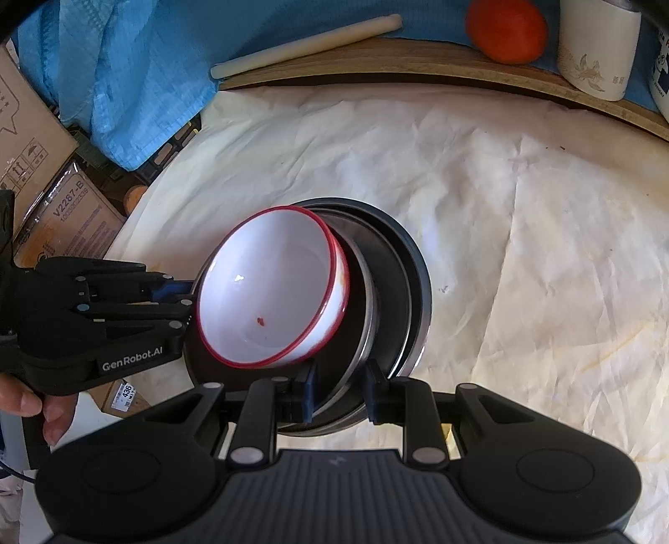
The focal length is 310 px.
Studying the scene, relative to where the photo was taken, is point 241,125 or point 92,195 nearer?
point 92,195

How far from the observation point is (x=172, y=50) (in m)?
0.247

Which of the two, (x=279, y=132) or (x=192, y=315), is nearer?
(x=192, y=315)

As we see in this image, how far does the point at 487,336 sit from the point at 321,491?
0.165 meters

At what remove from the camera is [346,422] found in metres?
0.143

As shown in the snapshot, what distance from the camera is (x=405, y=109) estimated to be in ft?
0.886

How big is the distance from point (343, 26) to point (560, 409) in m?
0.403

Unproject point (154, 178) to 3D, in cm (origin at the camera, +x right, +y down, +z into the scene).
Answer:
(-24.7, -15.0, 34.4)

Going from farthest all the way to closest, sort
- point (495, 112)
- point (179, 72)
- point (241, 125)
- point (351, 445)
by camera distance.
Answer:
1. point (241, 125)
2. point (179, 72)
3. point (495, 112)
4. point (351, 445)

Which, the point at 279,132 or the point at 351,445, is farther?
the point at 279,132

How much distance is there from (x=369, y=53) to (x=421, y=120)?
0.086 meters

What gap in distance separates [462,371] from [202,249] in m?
0.256

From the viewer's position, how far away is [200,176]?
339 mm

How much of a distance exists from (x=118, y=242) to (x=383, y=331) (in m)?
0.330

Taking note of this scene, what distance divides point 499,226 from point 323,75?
26.3 cm

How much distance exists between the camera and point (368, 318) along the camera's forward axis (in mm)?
132

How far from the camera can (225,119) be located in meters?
0.366

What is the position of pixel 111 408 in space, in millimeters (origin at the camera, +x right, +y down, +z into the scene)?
(-410, 213, 419)

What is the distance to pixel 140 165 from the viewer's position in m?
0.313

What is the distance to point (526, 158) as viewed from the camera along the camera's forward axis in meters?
0.215

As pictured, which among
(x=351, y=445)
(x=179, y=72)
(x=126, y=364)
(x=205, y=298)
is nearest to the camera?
(x=126, y=364)

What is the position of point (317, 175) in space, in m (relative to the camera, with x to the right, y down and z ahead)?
(-0.020, -0.108, 0.279)

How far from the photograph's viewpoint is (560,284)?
174 millimetres
